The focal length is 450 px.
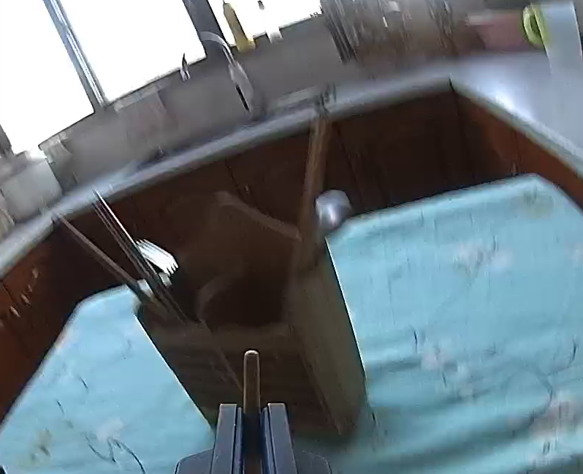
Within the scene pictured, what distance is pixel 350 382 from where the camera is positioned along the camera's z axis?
33.2cm

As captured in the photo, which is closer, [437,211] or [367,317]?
[367,317]

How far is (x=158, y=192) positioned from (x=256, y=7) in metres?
0.892

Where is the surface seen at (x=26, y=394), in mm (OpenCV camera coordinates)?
(-380, 218, 537)

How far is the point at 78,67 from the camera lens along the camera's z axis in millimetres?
1943

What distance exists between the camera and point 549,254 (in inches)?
16.99

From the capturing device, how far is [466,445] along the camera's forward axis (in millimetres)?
277

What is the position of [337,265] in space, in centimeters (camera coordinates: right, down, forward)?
(5.8, 3.5, 56.0)

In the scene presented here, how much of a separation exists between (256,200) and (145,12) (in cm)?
117.9

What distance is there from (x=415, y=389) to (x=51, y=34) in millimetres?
2317

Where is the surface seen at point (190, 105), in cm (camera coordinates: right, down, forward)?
(-41.3, -56.2, 181.6)

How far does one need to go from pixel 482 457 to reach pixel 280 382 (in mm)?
156

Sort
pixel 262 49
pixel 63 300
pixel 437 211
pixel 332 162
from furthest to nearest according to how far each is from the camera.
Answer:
pixel 262 49
pixel 63 300
pixel 332 162
pixel 437 211

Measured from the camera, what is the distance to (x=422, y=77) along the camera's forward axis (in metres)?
1.267

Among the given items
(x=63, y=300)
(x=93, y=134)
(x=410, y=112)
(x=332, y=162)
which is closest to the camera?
(x=410, y=112)

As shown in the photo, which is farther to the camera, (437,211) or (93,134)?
(93,134)

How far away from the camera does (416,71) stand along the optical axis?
1410 mm

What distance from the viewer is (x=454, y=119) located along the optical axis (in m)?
1.216

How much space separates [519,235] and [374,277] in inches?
7.21

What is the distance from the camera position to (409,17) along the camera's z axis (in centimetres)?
143.2

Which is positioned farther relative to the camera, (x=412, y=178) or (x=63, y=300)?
(x=63, y=300)

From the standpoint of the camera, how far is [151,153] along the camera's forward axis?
71.88 inches

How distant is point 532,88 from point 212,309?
87.0cm
